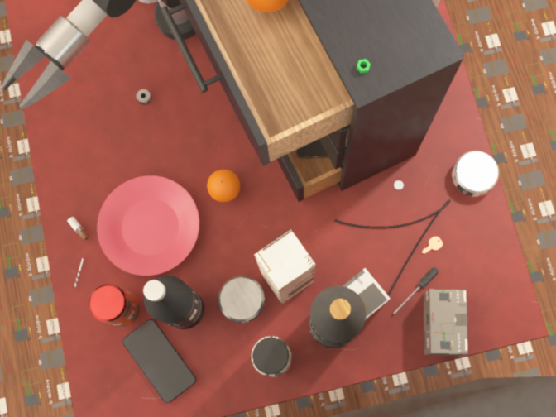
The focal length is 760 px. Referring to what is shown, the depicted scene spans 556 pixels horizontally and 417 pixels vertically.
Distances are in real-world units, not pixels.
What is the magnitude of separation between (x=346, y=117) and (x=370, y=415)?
31.57 inches

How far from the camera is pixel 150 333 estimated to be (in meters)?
1.416

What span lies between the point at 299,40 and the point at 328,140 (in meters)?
0.192

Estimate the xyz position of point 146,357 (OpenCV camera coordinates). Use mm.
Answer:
(-243, 274, 1407)

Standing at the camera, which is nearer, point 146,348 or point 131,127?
point 146,348

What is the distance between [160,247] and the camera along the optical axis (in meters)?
1.456

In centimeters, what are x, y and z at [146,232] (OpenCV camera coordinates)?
(-25.3, 4.7, 146.4)

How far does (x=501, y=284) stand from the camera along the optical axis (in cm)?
142.2

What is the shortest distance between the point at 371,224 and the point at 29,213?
1.151m

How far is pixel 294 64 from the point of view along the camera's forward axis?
3.813ft

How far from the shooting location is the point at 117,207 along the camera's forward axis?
146.9 centimetres

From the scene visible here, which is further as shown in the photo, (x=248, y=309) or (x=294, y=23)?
(x=248, y=309)

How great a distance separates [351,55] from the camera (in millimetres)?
1046

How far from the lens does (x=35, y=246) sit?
2.163 meters

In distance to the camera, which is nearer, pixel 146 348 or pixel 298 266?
pixel 298 266

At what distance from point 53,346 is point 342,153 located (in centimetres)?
119.4

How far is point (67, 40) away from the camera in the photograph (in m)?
1.289
